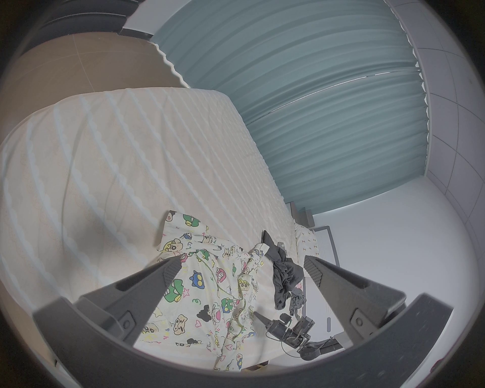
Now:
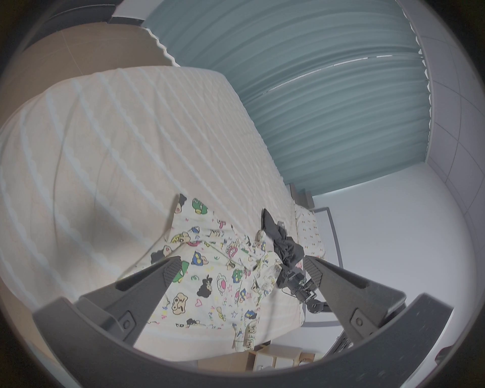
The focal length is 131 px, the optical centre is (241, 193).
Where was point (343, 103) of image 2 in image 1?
[342, 123]
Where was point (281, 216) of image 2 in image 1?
[280, 236]
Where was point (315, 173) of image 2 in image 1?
[315, 191]
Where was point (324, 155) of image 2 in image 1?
[324, 174]
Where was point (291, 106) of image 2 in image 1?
[292, 127]
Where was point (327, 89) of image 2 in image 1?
[327, 110]
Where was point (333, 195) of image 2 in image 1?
[333, 213]
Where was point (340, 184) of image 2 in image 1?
[340, 202]
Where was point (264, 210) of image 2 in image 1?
[264, 231]
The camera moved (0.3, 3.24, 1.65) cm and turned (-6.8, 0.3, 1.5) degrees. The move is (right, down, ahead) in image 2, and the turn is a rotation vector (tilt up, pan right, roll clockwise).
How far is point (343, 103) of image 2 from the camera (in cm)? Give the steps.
In image 1: (342, 123)
Lens distortion: too large to triangulate
Depth by eye ≈ 97.4 cm
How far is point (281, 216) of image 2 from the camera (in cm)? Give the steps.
In image 1: (280, 236)
Lens distortion: small
Without the rotation = (280, 236) rotated by (6.8, -0.3, -1.5) degrees = (279, 218)
Disparity in x = 279 − 281 = -2 px, too small to triangulate
Depth by eye ≈ 100.6 cm
